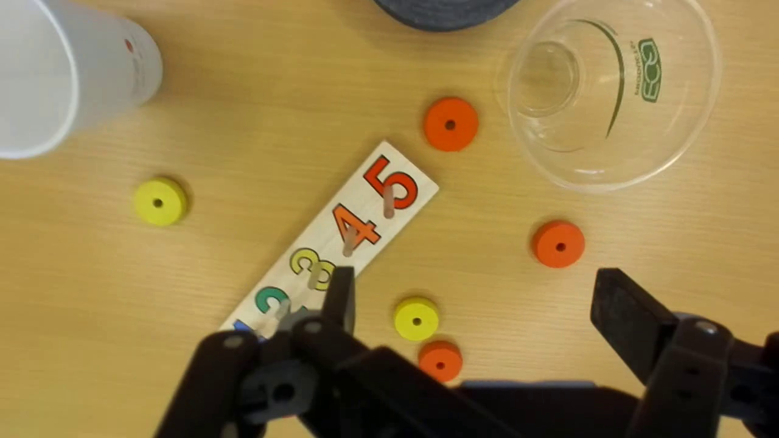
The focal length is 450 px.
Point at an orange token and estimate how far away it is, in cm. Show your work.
Position in the image: (442, 359)
Opposite edges: (422, 346), (460, 371)
Apparent size = sqrt((460 - 422)^2 + (371 - 346)^2) = 45 px
True size ≈ 3.8 cm
Distance = focal length * true size / apparent size = 450 * 3.8 / 45 = 38.0 cm
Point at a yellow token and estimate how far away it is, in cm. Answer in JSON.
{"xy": [415, 319], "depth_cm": 36.5}
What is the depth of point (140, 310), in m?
0.374
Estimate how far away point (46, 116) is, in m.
0.225
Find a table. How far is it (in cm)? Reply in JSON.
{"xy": [262, 122], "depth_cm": 31.9}
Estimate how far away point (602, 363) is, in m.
0.382
